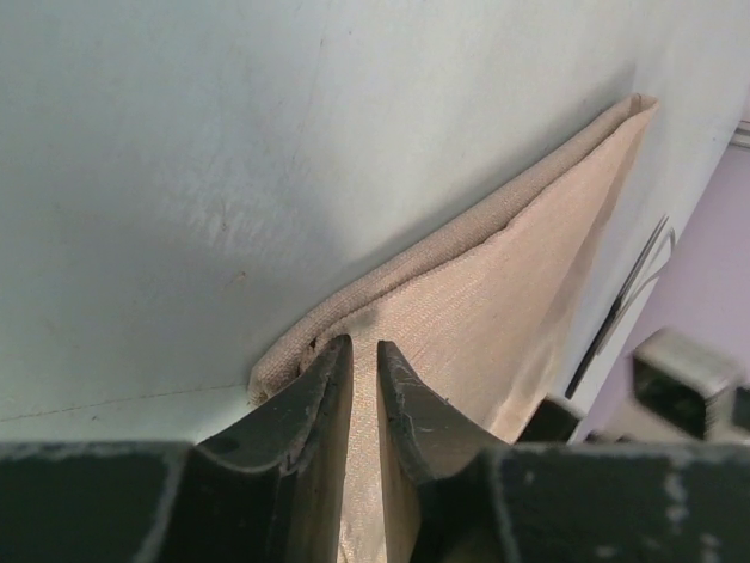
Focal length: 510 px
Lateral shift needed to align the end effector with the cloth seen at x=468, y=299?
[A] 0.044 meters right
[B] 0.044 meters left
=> A
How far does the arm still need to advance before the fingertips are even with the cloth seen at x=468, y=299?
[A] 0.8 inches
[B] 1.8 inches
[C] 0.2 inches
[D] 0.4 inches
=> B
